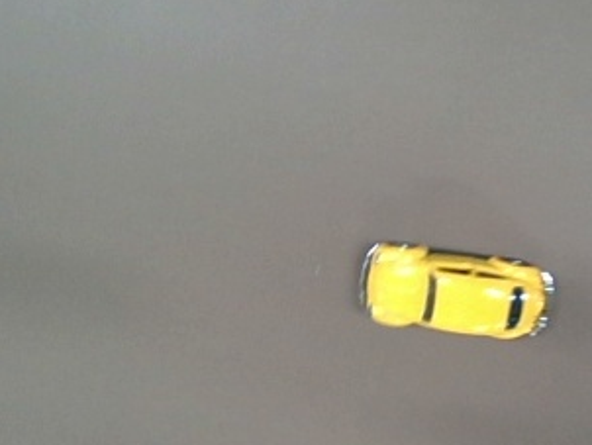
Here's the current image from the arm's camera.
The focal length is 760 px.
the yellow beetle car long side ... 11.1 centimetres.
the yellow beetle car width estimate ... 4.7 centimetres.
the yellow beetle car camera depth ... 42.7 centimetres.
